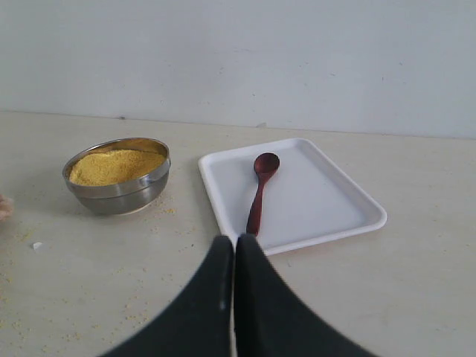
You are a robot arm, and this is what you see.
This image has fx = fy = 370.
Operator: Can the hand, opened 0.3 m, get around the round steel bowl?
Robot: yes
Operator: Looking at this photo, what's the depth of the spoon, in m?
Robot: About 0.562 m.
